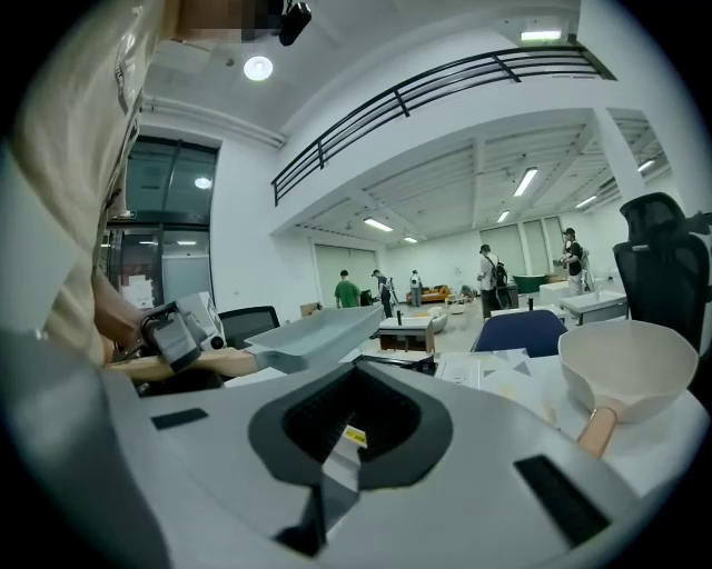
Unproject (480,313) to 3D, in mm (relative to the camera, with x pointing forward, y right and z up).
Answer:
(3600, 3071, -816)

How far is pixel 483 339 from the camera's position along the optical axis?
1.600ft

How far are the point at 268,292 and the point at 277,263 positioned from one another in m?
0.621

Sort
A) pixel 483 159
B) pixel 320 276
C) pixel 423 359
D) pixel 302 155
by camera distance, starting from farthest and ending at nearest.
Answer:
1. pixel 320 276
2. pixel 302 155
3. pixel 483 159
4. pixel 423 359

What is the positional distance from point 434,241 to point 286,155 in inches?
194.13

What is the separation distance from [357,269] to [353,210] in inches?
87.09

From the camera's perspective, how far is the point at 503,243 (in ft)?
13.867

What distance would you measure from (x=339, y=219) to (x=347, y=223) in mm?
288

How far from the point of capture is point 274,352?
0.581 feet

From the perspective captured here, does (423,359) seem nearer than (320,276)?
Yes

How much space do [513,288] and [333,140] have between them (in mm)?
4158

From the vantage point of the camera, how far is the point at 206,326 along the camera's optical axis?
17.9 centimetres

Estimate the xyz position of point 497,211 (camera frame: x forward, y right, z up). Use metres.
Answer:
(3.770, 4.039, 1.997)

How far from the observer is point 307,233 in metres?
3.882

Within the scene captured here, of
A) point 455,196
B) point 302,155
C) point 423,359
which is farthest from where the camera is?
point 455,196

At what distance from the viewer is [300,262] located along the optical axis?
145.11 inches

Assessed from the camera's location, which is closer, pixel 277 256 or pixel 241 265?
pixel 241 265

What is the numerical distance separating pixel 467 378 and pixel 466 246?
18.937ft

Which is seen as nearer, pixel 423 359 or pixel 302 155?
pixel 423 359

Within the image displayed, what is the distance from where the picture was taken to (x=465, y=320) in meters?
3.445

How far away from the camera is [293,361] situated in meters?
0.170

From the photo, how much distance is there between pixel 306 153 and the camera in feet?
8.408

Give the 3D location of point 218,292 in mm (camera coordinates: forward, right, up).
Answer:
(2320, -2284, -192)
